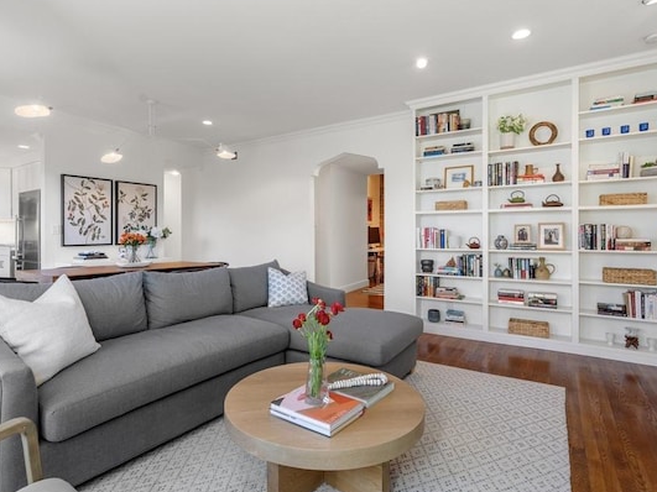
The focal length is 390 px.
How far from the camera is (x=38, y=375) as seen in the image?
5.64 feet

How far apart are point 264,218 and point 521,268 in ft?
12.4

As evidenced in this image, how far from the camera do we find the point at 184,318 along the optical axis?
2836mm

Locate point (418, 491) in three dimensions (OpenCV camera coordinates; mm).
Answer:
(401, 1098, 1770)

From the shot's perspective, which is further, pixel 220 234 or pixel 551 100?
pixel 220 234

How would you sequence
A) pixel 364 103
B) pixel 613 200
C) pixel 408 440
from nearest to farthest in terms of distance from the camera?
1. pixel 408 440
2. pixel 613 200
3. pixel 364 103

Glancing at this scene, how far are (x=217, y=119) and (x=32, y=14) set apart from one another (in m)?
2.57

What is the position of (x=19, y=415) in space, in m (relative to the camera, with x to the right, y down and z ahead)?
(-1.21, 0.67, 1.47)

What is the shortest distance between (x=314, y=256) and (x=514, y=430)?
3.96 metres

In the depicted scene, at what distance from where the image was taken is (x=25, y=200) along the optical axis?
541 cm

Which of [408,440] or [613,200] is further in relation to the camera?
[613,200]

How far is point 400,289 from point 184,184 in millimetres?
4521

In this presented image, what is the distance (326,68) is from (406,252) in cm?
241

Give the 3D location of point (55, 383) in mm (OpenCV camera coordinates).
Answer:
(-1243, 626, 1710)

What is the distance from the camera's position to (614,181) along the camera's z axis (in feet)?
12.0

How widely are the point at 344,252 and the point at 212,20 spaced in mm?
5050

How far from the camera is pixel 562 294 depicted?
13.4 feet

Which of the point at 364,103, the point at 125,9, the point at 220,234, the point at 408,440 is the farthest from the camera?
the point at 220,234

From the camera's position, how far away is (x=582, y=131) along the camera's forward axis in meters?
3.84

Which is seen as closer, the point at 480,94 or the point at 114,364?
the point at 114,364

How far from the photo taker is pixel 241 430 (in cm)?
148

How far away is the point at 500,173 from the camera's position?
414cm

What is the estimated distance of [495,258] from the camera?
14.3ft
